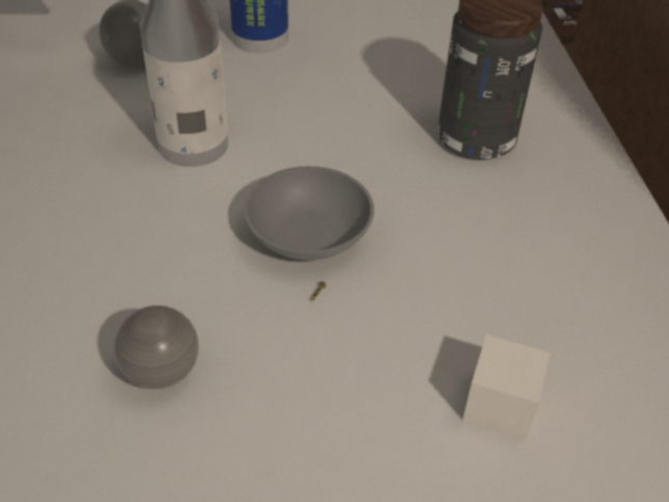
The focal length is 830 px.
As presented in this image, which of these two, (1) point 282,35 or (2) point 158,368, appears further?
(1) point 282,35

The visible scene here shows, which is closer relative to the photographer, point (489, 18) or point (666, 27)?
point (489, 18)

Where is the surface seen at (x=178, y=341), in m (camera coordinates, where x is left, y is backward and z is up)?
(0.102, -0.541, -0.059)

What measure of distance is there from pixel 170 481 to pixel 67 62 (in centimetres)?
51.1

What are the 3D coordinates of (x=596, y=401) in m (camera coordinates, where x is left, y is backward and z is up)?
(-0.180, -0.575, -0.103)

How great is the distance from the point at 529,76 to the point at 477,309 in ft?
0.705

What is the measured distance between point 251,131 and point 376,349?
0.281 meters

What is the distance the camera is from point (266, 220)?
0.682 m

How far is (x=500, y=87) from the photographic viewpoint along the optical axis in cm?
69.8

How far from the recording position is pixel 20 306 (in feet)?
2.037

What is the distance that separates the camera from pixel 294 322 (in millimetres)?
617

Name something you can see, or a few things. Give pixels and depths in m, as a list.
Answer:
- ball [123, 32]: 0.807 m
- jar [488, 75]: 0.691 m
- bowl [308, 211]: 0.699 m

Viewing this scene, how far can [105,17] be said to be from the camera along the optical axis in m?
0.816

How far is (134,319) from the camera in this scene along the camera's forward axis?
0.545m

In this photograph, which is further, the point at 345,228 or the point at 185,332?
the point at 345,228

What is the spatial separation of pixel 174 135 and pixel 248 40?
199 mm

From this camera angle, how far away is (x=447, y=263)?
0.666 m

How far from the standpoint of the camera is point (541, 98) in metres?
0.832
